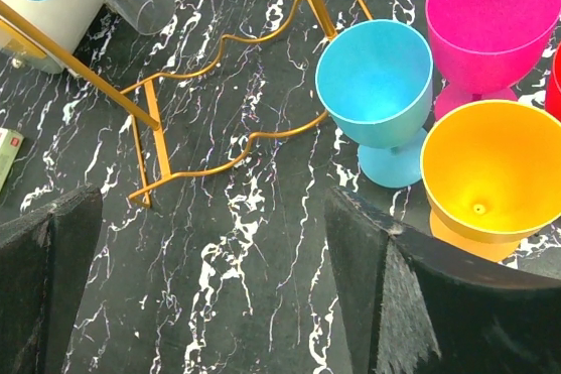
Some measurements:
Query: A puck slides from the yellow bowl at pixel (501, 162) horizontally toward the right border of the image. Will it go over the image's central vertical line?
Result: No.
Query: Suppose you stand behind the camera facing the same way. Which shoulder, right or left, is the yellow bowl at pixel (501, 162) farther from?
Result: Left.
